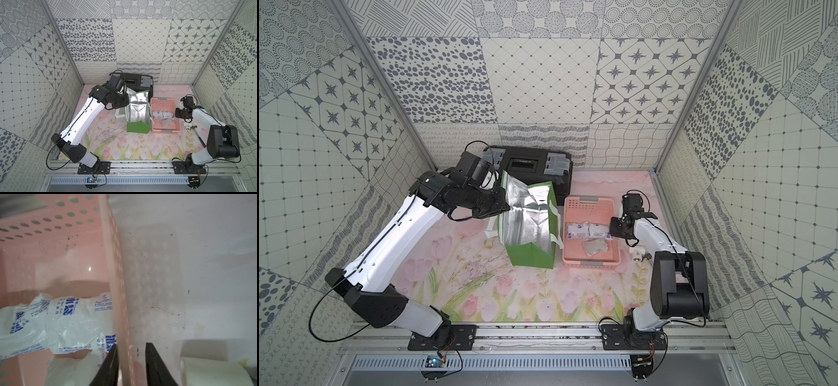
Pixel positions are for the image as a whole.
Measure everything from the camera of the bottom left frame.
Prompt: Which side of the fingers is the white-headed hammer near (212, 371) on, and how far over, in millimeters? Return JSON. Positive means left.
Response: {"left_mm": -83}

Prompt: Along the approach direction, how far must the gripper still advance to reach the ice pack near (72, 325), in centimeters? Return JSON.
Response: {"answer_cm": 2.9}

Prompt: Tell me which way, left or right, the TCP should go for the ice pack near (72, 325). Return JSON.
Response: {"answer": "left"}

